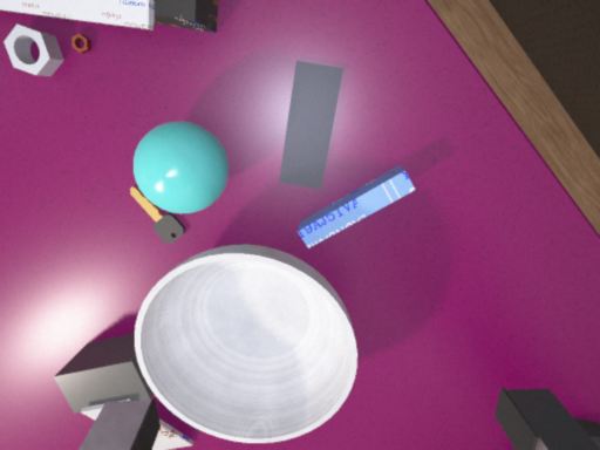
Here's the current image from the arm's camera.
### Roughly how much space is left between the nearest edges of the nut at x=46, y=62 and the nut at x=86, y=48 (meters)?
0.012

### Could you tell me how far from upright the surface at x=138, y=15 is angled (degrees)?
76

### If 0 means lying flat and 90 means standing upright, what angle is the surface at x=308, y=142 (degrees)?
0

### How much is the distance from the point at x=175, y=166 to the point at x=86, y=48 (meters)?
0.109

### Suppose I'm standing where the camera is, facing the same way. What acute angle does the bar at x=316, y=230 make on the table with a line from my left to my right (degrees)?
32

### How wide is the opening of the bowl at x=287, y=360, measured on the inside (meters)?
0.140

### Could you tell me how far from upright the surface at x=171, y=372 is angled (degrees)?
15

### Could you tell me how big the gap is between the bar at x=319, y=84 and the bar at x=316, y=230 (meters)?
0.013

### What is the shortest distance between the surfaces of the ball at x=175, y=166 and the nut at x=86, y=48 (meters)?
0.070

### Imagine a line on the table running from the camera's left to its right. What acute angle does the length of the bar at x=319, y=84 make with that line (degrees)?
81

